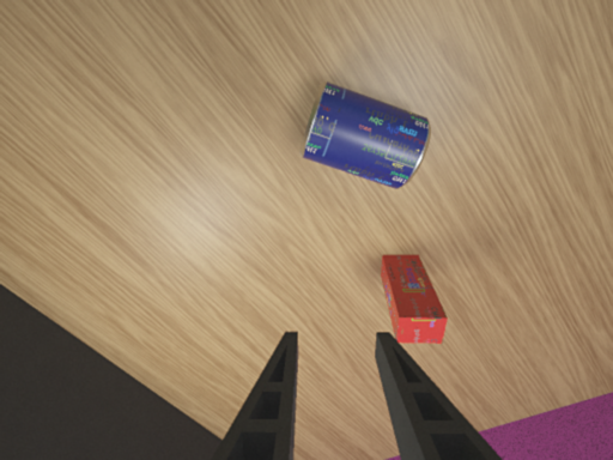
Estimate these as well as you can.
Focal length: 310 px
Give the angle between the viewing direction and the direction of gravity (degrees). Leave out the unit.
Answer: 28
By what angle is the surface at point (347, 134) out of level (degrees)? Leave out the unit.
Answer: 7
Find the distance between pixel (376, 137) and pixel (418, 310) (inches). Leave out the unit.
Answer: 7
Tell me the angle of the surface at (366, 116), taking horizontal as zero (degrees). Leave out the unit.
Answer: 39
